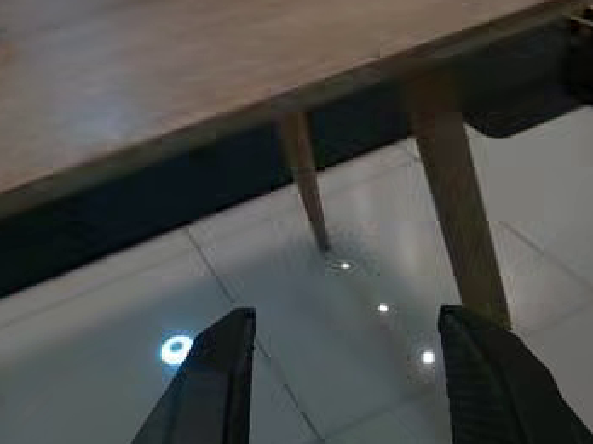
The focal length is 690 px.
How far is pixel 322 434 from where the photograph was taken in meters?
1.043

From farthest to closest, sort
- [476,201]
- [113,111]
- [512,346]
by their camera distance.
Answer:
[476,201] → [113,111] → [512,346]

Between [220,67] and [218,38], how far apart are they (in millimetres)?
53

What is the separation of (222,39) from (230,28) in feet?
0.084

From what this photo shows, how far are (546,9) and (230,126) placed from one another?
25.3 centimetres

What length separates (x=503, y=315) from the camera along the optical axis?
2.434 feet

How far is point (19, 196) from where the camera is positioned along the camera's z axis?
39.1 cm

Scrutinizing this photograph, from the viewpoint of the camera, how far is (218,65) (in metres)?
0.498

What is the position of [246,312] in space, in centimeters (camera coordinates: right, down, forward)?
(-0.8, 1.4, 10.7)

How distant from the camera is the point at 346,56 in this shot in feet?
1.579

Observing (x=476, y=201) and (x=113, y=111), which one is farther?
(x=476, y=201)

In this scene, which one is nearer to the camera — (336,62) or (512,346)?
(512,346)

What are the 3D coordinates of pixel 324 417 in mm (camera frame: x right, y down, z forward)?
(44, 304, 1068)

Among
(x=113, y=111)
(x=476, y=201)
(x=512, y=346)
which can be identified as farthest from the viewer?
(x=476, y=201)

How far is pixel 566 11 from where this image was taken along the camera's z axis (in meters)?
0.522

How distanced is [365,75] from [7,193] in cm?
24.0

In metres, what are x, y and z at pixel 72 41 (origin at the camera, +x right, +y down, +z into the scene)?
(-0.189, -0.152, 0.581)

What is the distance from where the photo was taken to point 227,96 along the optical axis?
0.457m

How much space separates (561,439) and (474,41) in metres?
0.457

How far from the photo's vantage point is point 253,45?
0.520 m

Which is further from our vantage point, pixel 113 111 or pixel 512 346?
pixel 113 111

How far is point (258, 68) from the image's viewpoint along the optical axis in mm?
486

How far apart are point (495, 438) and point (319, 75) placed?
39.8cm
